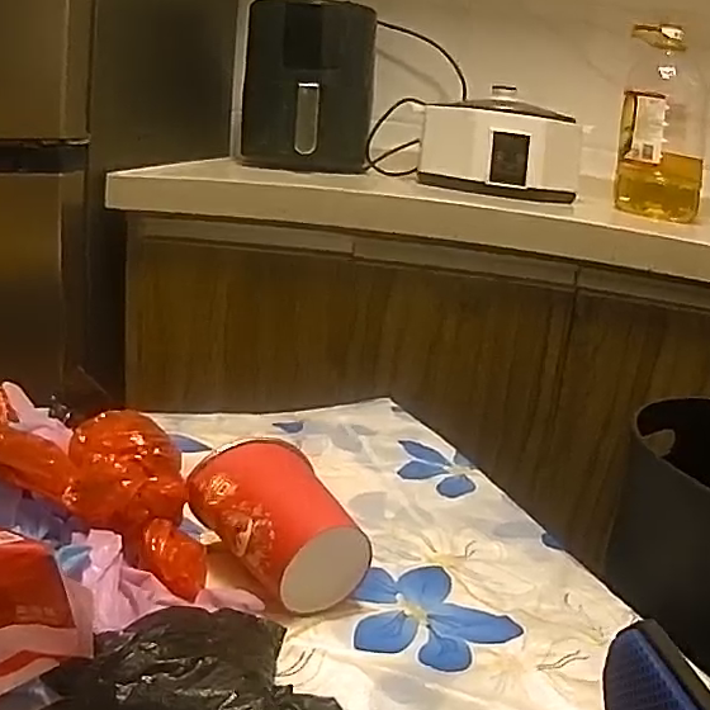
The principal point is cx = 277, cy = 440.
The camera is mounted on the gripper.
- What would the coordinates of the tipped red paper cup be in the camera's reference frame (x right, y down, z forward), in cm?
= (0.0, 4.9, 37.1)
